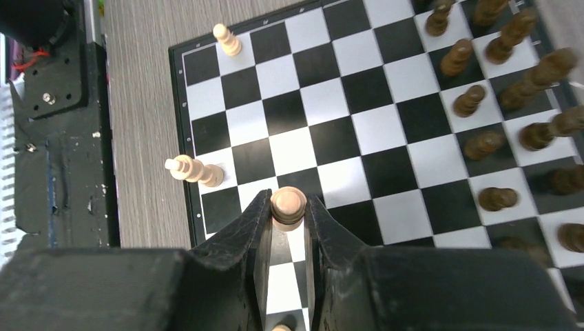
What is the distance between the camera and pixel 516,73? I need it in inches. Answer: 7.9 in
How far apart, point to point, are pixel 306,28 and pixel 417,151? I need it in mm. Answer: 131 mm
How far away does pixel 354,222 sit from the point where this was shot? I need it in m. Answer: 0.207 m
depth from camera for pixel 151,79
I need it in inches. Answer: 11.3 in
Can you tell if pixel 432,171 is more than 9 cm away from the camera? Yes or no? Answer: yes
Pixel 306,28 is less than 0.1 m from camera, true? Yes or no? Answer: no
